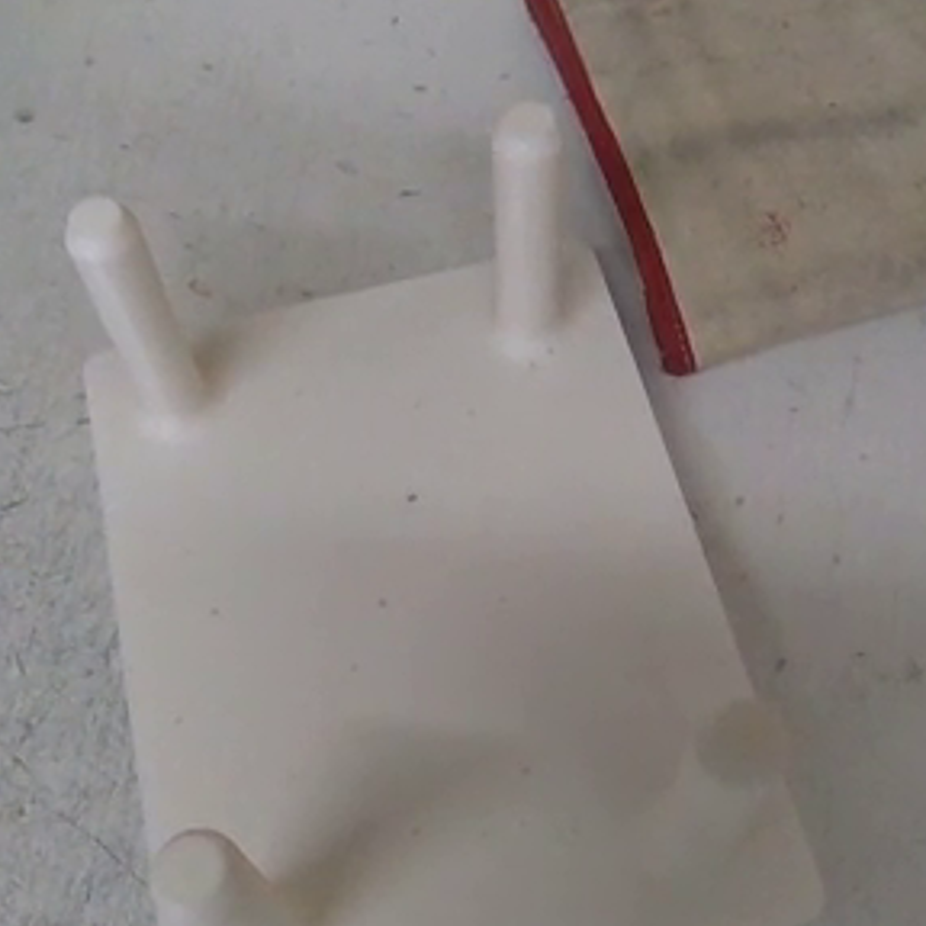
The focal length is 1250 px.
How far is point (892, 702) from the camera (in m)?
0.25
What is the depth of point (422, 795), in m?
0.23
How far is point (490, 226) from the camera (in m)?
0.31
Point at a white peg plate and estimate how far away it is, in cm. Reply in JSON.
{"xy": [426, 663], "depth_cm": 24.7}
